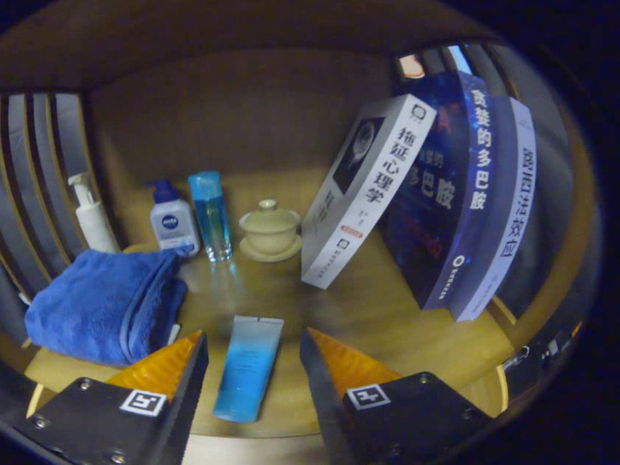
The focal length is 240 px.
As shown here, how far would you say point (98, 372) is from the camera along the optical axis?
0.390 feet

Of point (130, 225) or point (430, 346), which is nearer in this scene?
point (430, 346)

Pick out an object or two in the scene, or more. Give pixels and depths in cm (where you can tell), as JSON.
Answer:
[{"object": "folded blue terry towel", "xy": [107, 304], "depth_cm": 14.1}, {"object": "tall clear blue bottle", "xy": [210, 216]}, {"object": "wooden table", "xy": [366, 315], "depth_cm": 22.9}, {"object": "leaning paperback books", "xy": [425, 190], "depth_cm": 23.3}]

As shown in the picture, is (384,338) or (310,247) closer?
(384,338)

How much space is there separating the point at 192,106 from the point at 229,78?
73mm

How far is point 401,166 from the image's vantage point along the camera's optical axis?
200 millimetres

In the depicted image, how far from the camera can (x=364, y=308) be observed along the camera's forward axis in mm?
239

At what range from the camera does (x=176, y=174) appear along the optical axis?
12.78 inches

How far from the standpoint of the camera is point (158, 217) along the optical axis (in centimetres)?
27.4

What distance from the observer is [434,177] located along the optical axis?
210mm

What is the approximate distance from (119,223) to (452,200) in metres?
0.488

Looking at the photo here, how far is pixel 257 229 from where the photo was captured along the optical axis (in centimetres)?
28.2

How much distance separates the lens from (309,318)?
8.85 inches

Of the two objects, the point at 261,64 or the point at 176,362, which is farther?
the point at 261,64

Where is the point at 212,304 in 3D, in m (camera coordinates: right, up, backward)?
(-0.102, -0.090, -0.234)

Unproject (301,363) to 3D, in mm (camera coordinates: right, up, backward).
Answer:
(-1, -123, -173)

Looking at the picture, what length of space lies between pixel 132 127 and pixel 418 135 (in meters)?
0.387

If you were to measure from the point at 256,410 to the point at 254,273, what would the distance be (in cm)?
19.8
